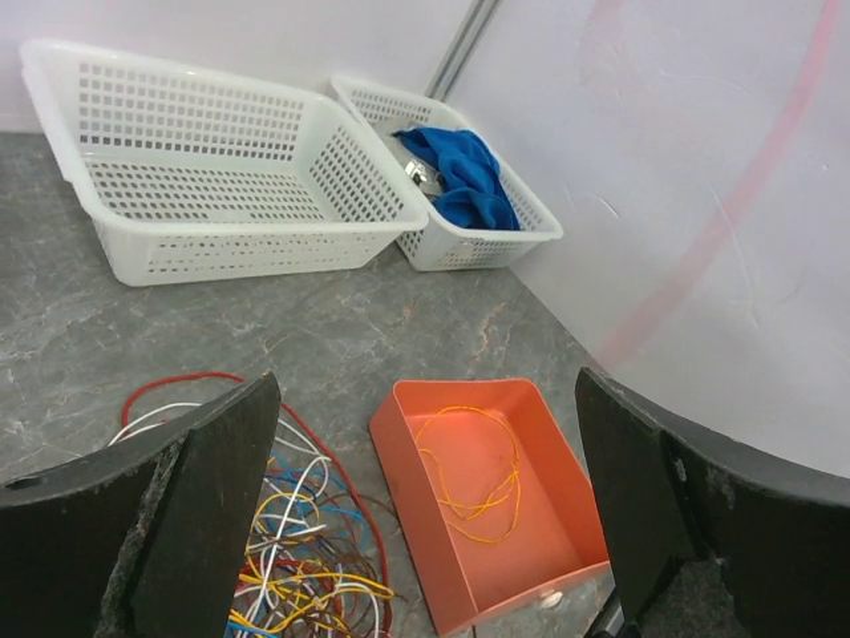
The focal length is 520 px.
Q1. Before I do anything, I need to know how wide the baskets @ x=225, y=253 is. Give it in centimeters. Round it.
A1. 34 centimeters

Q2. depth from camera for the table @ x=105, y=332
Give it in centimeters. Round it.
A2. 42 centimeters

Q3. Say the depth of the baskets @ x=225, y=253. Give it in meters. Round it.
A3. 0.47 meters

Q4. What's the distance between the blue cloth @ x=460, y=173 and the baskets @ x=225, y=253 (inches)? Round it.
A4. 14 inches

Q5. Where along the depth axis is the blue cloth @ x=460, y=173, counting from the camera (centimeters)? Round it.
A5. 71 centimeters

